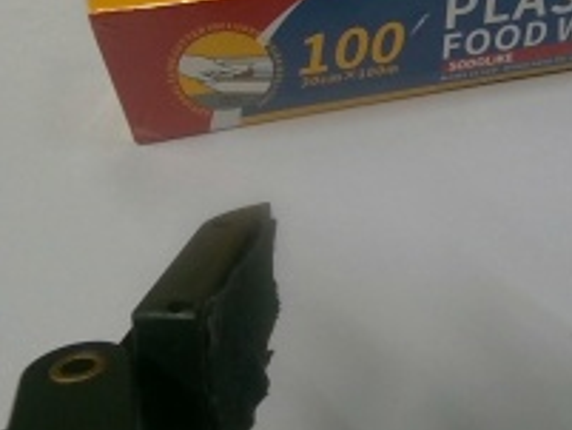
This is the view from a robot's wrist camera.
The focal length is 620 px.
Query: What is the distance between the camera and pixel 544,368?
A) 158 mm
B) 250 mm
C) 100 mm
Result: A
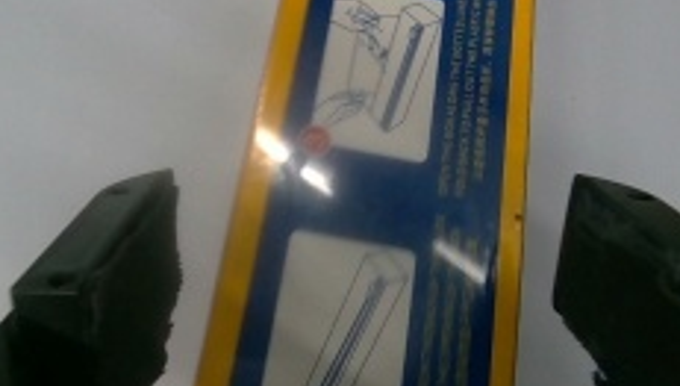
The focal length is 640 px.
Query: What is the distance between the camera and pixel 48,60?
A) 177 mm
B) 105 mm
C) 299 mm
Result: A
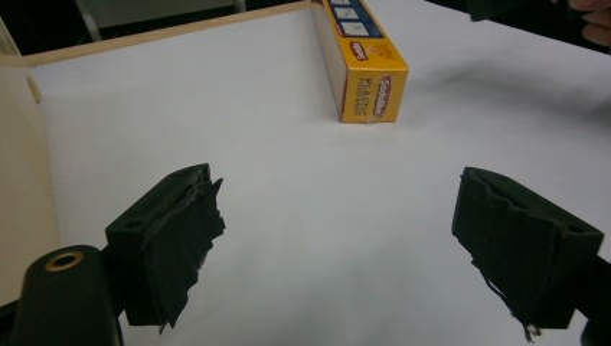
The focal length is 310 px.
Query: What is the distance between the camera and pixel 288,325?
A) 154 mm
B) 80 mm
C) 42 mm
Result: A
